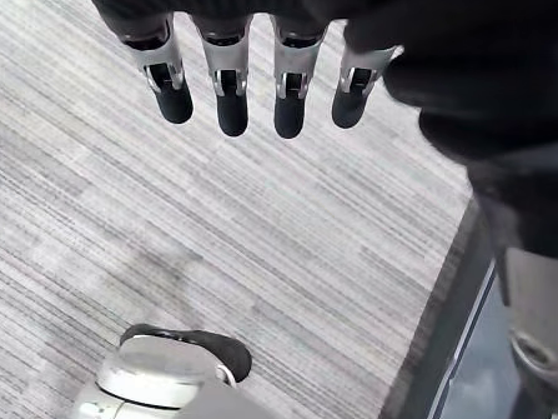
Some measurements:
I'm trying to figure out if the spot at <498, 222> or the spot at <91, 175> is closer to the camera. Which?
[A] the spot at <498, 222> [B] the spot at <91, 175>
A
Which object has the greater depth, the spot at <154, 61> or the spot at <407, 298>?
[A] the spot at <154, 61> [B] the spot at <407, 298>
B
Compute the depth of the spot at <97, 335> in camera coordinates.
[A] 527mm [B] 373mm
A
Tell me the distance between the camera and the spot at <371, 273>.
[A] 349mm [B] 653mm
B
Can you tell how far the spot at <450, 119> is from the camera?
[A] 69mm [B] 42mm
A
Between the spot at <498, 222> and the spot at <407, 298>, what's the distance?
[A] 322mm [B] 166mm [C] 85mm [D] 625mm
D
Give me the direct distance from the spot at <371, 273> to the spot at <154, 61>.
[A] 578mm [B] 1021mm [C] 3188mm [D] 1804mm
A
